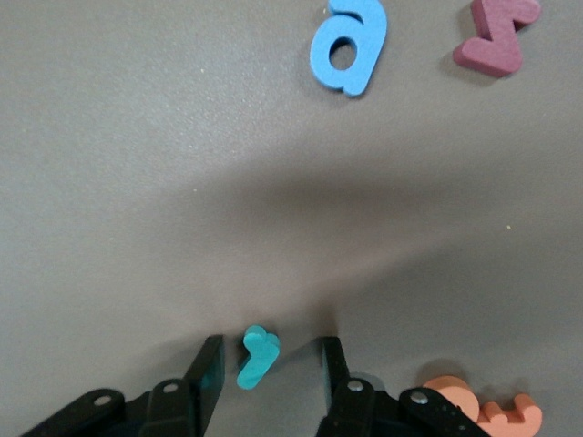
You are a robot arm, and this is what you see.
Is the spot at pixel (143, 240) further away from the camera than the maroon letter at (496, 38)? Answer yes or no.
yes
